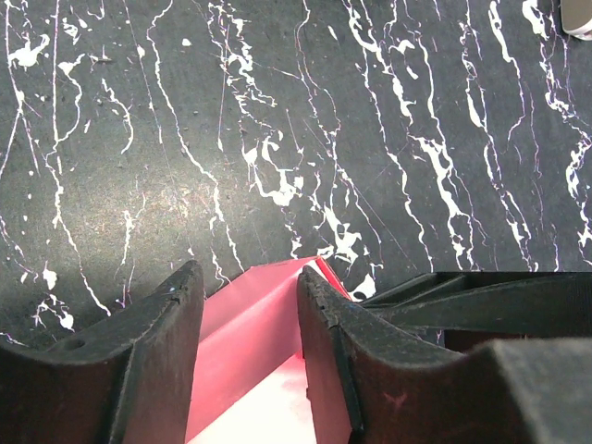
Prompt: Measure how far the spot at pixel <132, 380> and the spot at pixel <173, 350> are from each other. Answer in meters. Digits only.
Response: 0.030

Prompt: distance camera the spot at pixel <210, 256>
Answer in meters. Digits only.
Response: 0.216

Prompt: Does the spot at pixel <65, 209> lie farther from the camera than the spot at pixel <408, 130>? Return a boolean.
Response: False

